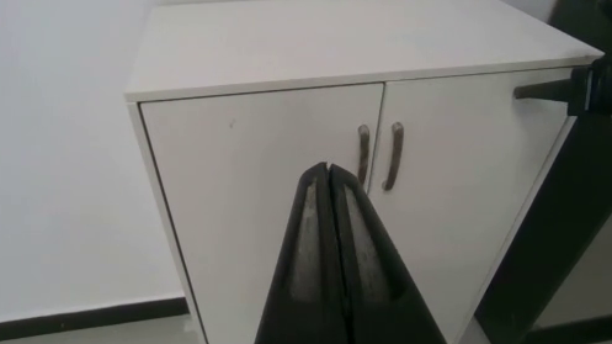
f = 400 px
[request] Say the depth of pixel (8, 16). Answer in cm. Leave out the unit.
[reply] 48.0
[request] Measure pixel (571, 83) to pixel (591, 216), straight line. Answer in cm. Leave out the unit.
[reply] 31.1
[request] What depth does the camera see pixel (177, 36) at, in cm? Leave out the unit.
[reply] 40.3
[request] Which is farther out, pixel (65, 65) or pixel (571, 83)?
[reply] pixel (65, 65)
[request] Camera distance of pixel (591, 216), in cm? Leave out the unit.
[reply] 57.6
